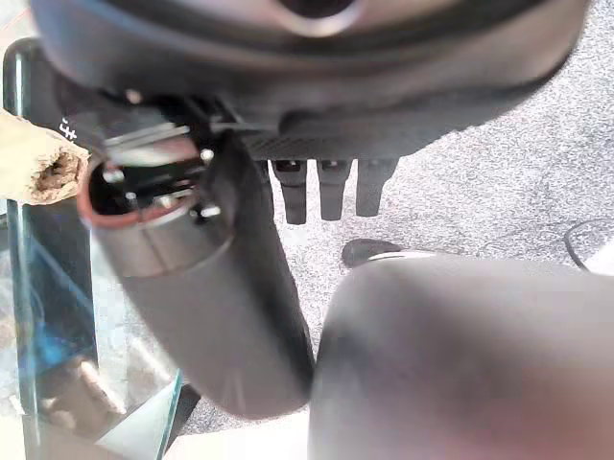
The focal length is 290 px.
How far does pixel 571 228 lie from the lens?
497 millimetres

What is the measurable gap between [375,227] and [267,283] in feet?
2.136

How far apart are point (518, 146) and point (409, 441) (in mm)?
637

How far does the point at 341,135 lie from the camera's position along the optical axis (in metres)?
0.062

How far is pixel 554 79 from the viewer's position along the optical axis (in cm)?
50.4

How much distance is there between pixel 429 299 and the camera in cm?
9.3

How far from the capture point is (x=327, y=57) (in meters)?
0.045

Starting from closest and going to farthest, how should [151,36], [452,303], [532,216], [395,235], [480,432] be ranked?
[151,36] < [480,432] < [452,303] < [532,216] < [395,235]

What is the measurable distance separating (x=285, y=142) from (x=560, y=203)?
62.8 centimetres

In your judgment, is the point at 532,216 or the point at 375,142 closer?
the point at 375,142

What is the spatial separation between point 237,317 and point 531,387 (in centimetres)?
7.2

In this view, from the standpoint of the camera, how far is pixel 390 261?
13.6 cm

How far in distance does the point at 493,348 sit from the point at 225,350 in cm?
6.9

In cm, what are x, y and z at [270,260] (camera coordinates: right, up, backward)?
(-0.9, -0.5, -6.9)

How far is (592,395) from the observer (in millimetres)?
65

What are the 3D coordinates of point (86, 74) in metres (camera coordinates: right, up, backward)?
(-0.035, 0.026, -0.046)

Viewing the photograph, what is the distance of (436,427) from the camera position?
6.0 cm

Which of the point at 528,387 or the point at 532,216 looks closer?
the point at 528,387

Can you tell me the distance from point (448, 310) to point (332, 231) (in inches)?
22.32

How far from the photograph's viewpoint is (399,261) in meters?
0.124

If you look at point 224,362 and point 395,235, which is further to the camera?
point 395,235

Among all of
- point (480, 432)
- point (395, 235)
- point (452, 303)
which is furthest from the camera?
point (395, 235)

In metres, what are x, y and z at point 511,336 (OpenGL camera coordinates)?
(0.055, -0.027, -0.078)
